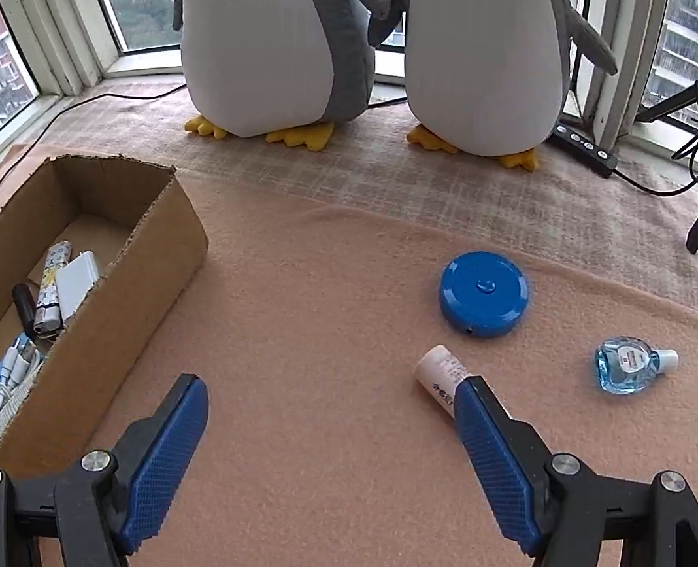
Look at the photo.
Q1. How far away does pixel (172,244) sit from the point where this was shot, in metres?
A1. 0.21 metres

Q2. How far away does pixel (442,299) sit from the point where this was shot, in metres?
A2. 0.21 metres

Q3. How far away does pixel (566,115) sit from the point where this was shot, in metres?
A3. 0.30 metres

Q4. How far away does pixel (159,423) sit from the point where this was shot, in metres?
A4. 0.08 metres

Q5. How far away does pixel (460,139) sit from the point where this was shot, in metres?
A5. 0.28 metres

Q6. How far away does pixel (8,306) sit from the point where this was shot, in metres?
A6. 0.24 metres

